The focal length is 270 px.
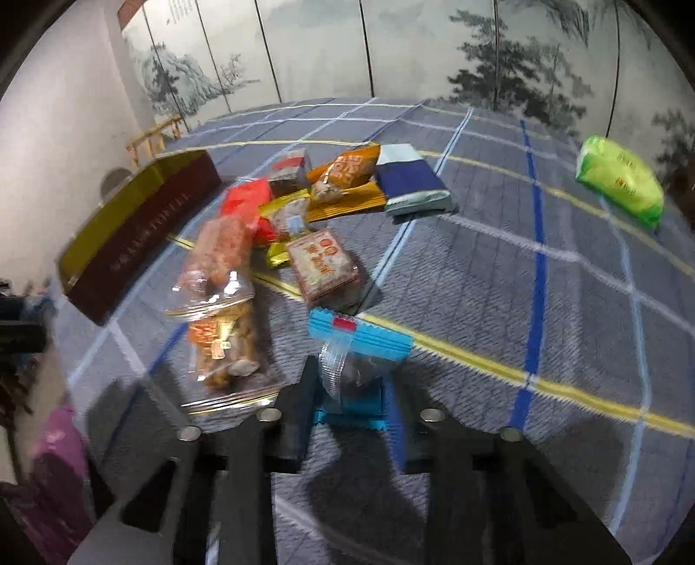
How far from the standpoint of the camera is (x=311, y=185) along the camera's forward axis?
0.208 metres

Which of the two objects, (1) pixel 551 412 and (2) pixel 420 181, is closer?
(1) pixel 551 412

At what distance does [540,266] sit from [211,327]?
21.5 centimetres

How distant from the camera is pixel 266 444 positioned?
0.065 metres

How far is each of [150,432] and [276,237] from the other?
165 mm

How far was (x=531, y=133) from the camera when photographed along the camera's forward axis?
312mm

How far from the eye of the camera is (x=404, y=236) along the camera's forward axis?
0.186 meters

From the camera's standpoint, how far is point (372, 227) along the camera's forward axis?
196mm

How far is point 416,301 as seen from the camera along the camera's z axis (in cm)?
15.2

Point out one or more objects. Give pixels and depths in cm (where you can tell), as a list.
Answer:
- blue-and-clear snack packet [356, 347]
- tin [143, 230]: 21.3 cm

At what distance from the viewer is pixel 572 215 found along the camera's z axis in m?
0.182

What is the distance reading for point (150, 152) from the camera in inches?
41.31

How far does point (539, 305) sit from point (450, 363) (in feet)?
0.241

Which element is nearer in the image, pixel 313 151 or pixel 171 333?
pixel 171 333

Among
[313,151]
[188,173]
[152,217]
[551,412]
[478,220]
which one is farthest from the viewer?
[313,151]

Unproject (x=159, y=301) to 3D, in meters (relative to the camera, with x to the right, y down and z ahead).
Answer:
(-0.158, 0.005, 0.183)

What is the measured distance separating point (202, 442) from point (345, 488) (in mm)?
70

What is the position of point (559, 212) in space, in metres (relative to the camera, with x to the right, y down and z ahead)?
(0.199, -0.078, 0.186)
